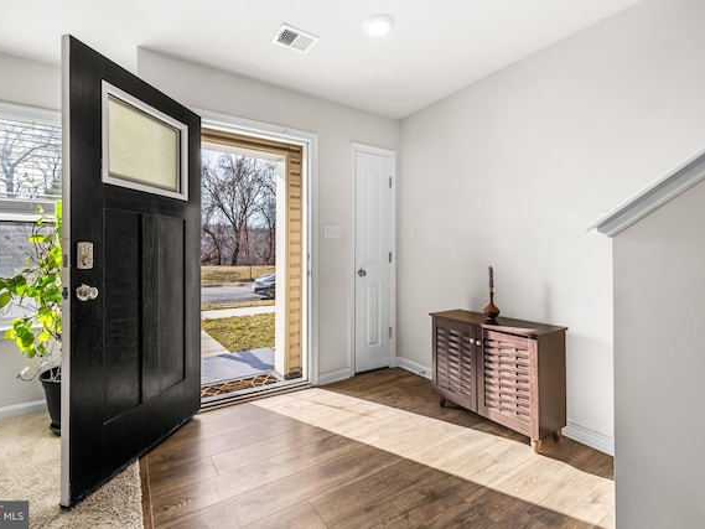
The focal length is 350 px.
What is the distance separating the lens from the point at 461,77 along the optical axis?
2777 mm

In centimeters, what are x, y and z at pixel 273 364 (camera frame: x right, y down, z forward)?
(-84, 105, 366)

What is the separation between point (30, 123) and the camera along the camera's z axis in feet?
8.15

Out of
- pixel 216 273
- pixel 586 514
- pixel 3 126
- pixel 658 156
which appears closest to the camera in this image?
pixel 586 514

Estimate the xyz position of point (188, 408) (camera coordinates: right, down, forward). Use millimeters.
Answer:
(-1098, 960, 2307)

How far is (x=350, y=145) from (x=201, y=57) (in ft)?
4.51

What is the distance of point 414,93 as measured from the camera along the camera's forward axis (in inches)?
119

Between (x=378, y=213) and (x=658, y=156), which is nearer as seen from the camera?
(x=658, y=156)

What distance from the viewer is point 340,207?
320 cm

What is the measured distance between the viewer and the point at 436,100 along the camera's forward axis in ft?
10.4

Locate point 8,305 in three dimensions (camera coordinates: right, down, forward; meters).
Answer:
(-2.48, 0.29, 2.43)

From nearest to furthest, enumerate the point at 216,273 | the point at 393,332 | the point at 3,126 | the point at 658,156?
the point at 658,156 < the point at 3,126 < the point at 393,332 < the point at 216,273

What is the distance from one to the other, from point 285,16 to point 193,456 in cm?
258

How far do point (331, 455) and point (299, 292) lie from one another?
5.09ft

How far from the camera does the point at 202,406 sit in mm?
2570

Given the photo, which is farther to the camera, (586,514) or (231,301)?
(231,301)

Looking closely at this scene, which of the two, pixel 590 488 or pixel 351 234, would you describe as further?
pixel 351 234

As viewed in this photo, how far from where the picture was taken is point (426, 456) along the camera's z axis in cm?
200

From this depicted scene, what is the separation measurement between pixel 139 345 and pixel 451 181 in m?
2.62

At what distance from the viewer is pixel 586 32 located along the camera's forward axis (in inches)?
86.2

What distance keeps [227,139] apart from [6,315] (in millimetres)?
2050

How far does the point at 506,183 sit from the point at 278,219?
2004 mm

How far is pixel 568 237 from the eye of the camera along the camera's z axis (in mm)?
2287
